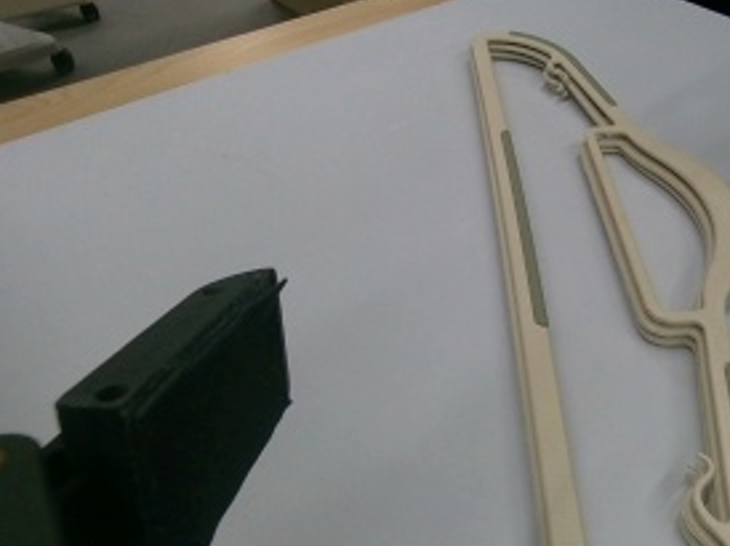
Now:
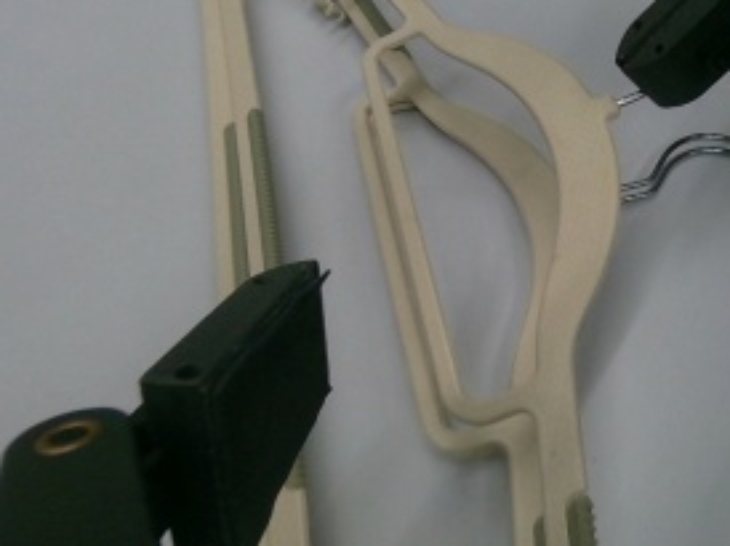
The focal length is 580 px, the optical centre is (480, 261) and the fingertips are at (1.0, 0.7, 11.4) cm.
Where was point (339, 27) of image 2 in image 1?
[563, 100]
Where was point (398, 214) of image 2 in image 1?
[614, 216]
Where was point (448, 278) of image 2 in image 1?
[649, 250]
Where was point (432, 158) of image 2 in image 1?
[635, 184]
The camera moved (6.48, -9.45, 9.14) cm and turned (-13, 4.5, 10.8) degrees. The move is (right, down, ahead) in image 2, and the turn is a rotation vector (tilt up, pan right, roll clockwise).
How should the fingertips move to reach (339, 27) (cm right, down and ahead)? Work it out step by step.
In image 1: (563, 100)
Lens distortion: small
Corrected for the turn = (563, 100) rotated by (13, -4.5, -10.8) degrees = (475, -62)
Disparity in x = 475 - 339 = 136 px
Pixels from centre = 475 - 480 = -5 px
Depth = (focal length × move right - pixels from centre × move ahead) / disparity = (580 × 6.48 - (-5) × 9.14) / 136 = (3758.4 - (-45.7)) / 136 = 3804.1 / 136 = 28.0 cm
Right of the camera = (x - centre x) × depth / focal length = (339 - 480) × 28.0 / 580 = -6.8 cm
Down from the camera = (y - centre y) × depth / focal length = (27 - 261) × 28.0 / 580 = -11.3 cm
From the fingertips = (right, down, depth) - fingertips = (-6.8, -11.3, 28.0) - (1.0, 0.7, 11.4) = (-7.8, -12.0, 16.6) cm
Between the fingers? no
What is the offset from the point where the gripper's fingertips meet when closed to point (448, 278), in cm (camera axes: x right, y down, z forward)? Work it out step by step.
In image 1: (649, 250)
Lens distortion: small
Corrected for the turn = (649, 250) rotated by (13, -4.5, -10.8) degrees = (588, 89)
Disparity in y = 89 - 278 = -189 px
Pixels from centre = 89 - 261 = -172 px
Depth = (focal length × move down - pixels from centre × move ahead) / disparity = (580 × (-9.45) - (-172) × 9.14) / (-189) = (-5481 - (-1572.08)) / (-189) = -3908.92 / (-189) = 20.7 cm
Right of the camera = (x - centre x) × depth / focal length = (448 - 480) × 20.7 / 580 = -1.1 cm
Down from the camera = (y - centre y) × depth / focal length = (278 - 261) × 20.7 / 580 = 0.6 cm
From the fingertips = (right, down, depth) - fingertips = (-1.1, 0.6, 20.7) - (1.0, 0.7, 11.4) = (-2.1, -0.1, 9.3) cm
Between the fingers? no
